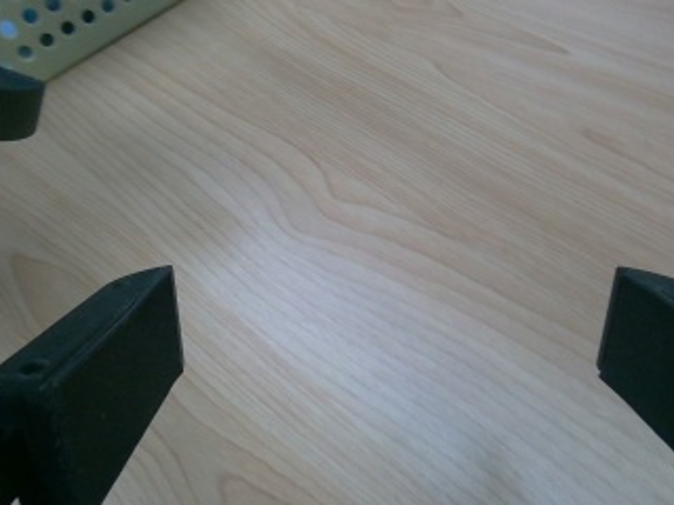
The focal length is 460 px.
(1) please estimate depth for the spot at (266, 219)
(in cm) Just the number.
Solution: 21.8
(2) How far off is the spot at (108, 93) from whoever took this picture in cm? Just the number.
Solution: 28.8
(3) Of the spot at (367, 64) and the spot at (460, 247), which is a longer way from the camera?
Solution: spot at (367, 64)
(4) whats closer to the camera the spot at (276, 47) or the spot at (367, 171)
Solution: spot at (367, 171)
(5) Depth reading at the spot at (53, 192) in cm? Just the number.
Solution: 24.6
